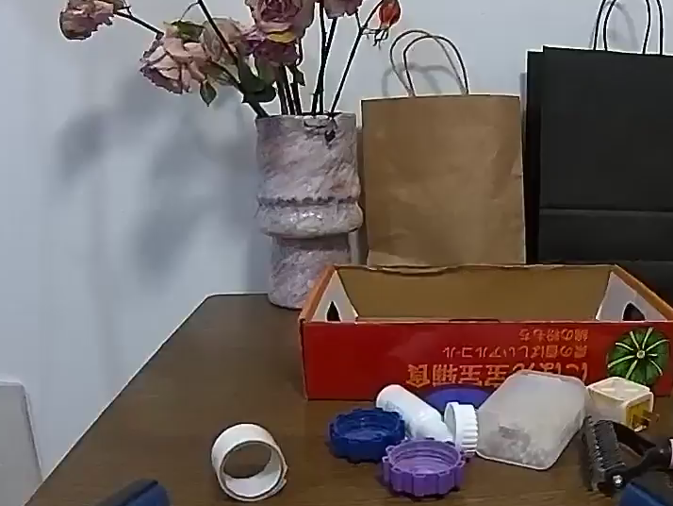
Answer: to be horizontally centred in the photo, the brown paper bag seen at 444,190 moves left.
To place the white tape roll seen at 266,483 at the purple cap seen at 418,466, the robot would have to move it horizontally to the right in the image.
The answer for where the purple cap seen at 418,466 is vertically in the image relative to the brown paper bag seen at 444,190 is down.
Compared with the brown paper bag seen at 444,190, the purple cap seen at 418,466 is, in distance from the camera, closer.
